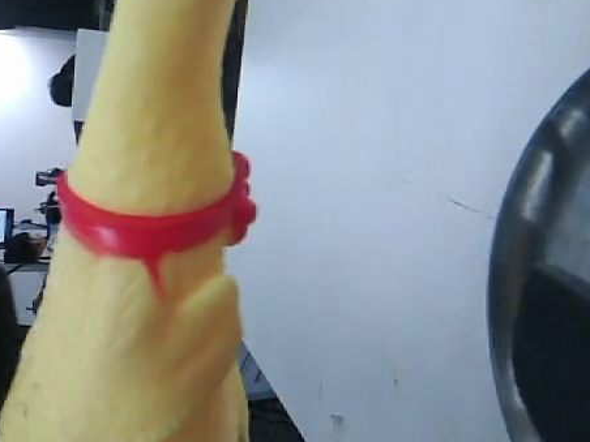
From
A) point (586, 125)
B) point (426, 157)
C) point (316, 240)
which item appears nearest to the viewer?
point (586, 125)

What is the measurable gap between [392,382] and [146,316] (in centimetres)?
39.7

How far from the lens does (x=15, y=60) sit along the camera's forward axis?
3663 millimetres

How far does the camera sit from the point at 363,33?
580 mm

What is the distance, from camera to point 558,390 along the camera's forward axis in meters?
0.109

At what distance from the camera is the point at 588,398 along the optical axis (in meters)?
0.101

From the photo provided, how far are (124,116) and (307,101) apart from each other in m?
0.560

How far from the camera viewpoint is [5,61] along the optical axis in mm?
3645

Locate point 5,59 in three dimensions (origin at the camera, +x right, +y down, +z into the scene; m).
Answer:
(-1.699, -0.949, 3.644)

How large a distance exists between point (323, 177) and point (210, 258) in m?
0.494

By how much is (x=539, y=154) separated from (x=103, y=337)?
271mm

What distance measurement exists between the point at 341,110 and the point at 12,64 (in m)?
3.583

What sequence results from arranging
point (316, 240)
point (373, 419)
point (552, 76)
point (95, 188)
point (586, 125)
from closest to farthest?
point (95, 188)
point (586, 125)
point (552, 76)
point (373, 419)
point (316, 240)

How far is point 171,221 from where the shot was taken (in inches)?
6.11

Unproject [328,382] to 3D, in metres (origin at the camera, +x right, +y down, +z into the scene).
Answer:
(0.031, 0.154, 0.636)

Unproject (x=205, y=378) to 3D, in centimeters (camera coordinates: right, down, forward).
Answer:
(-2.3, 4.0, 16.8)

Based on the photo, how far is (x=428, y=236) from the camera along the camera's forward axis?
0.478 meters

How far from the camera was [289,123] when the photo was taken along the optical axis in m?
0.747

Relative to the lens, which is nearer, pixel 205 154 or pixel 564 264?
pixel 205 154

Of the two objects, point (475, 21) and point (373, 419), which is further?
point (373, 419)

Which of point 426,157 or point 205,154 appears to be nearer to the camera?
point 205,154

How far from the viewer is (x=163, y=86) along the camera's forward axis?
0.149 m

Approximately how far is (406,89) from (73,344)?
1.310 feet
